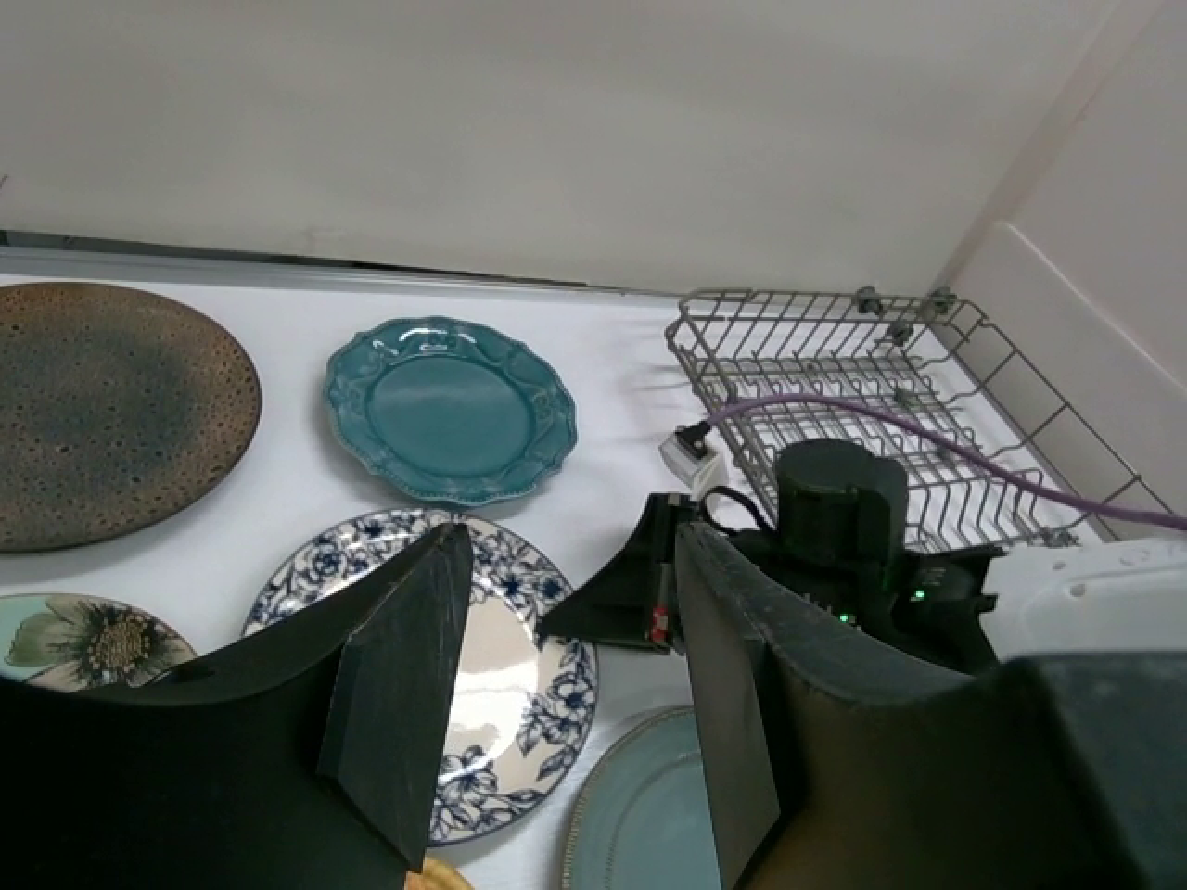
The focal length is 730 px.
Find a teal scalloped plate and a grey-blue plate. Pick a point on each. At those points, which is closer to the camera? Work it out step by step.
Teal scalloped plate: pixel (447, 406), depth ≈ 60.1 cm
Grey-blue plate: pixel (640, 833), depth ≈ 42.7 cm
Depths: 42.7 < 60.1
Closer: grey-blue plate
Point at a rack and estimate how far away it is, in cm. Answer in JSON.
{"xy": [930, 360], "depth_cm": 90.3}
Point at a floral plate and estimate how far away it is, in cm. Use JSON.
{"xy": [525, 696], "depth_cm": 46.2}
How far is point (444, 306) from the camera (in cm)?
69.2
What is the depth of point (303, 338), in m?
0.610
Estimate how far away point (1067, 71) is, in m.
0.799
